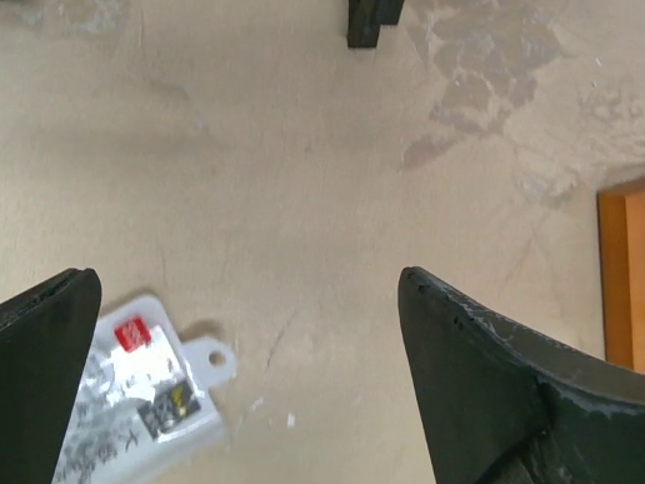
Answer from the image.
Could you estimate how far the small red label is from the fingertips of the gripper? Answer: The fingertips are 10.7 cm from the small red label.
